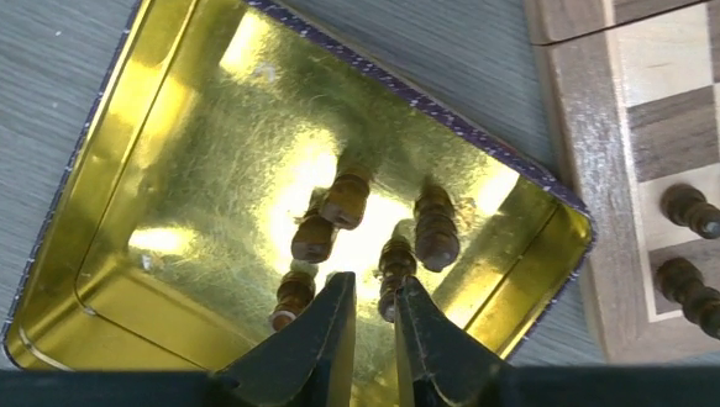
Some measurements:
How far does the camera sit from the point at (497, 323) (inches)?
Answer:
8.5 in
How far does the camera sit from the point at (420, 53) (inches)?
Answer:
8.5 in
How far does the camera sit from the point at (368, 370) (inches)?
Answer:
10.1 in
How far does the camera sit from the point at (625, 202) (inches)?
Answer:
7.9 in
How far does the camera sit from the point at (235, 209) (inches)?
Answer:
9.3 in
